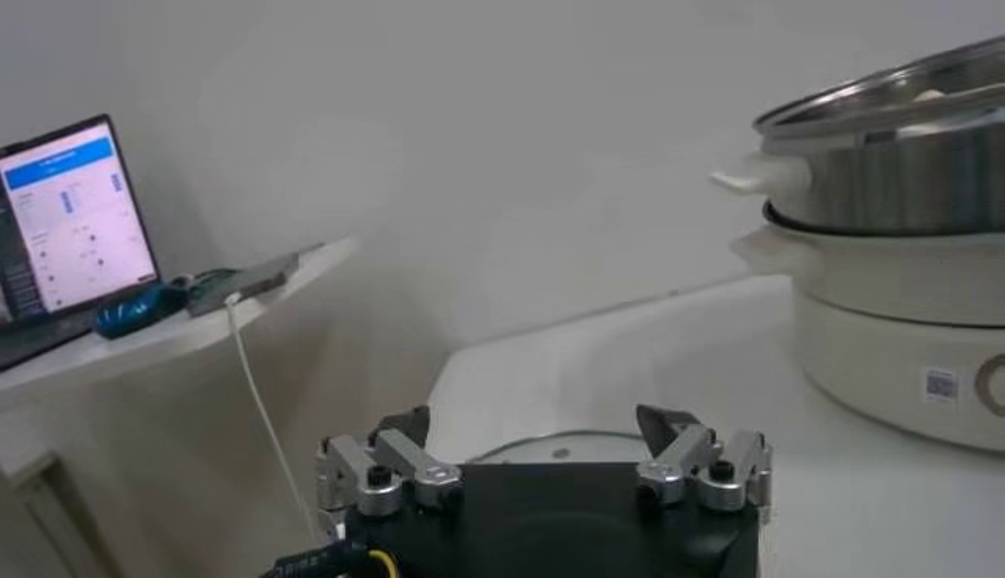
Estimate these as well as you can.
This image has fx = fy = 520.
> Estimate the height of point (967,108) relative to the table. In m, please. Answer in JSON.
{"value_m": 0.213}
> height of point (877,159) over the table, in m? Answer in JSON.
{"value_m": 0.194}
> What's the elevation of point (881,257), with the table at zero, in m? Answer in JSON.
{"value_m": 0.134}
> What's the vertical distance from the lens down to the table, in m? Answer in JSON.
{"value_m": 0.262}
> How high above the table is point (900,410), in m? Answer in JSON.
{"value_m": 0.027}
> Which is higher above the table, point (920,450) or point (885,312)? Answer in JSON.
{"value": "point (885,312)"}
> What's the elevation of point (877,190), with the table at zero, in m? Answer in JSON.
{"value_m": 0.176}
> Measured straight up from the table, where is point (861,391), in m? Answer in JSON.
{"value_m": 0.031}
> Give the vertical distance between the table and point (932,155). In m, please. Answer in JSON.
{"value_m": 0.193}
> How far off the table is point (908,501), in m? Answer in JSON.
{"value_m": 0.000}
